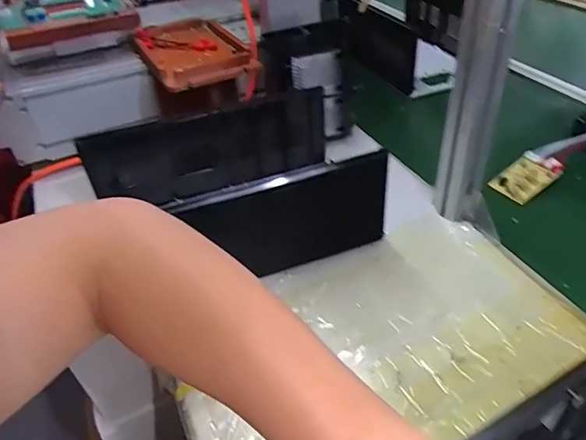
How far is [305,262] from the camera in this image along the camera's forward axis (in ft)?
1.904

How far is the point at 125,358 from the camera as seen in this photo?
660 millimetres

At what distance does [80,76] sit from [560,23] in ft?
5.383

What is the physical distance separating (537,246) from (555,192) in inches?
4.38

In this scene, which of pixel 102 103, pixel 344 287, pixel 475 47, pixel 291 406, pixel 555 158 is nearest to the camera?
pixel 291 406

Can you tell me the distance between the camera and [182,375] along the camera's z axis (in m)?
0.270

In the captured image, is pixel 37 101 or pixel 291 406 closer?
pixel 291 406

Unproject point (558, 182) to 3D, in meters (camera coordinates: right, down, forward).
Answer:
(0.377, -0.054, 0.679)

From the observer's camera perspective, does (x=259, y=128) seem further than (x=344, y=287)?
Yes

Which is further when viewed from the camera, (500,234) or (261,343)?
(500,234)

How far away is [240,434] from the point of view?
1.418ft

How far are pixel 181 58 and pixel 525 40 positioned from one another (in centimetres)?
145.7

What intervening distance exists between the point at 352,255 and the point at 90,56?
0.552 m

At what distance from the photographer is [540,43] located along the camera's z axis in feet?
5.661

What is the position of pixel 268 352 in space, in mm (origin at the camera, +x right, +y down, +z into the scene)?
(-13, 69, 249)

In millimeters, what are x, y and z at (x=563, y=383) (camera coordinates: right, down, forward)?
(172, 104, 304)

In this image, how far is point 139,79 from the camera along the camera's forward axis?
29.19 inches

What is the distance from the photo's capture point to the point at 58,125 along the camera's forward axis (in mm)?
758

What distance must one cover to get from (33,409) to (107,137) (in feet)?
2.524

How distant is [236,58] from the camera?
2.304 feet

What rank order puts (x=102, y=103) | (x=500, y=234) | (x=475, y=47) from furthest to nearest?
(x=102, y=103), (x=500, y=234), (x=475, y=47)

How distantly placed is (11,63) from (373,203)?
62.9 cm

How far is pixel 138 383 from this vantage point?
69.2 centimetres
